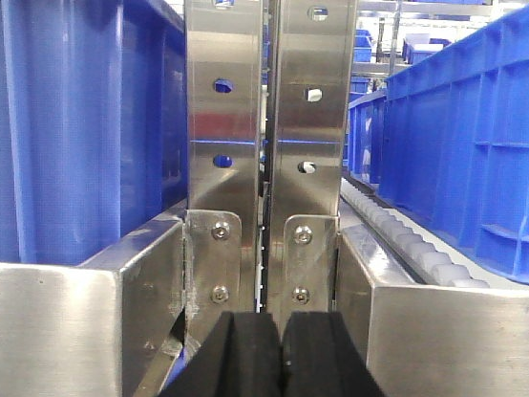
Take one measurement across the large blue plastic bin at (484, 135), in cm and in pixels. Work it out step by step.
Physical span ≈ 16.7 cm
Opposite edges: (484, 28), (484, 265)
Apparent span = 265 - 28 = 237 px
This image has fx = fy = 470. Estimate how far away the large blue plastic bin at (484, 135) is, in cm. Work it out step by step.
Depth = focal length × physical span / apparent span = 470 × 16.7 / 237 = 33.1 cm
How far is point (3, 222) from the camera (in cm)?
25.1
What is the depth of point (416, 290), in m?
0.21
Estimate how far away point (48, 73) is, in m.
0.24
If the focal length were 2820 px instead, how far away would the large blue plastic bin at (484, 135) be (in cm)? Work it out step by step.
Depth = focal length × physical span / apparent span = 2820 × 16.7 / 237 = 198.7 cm
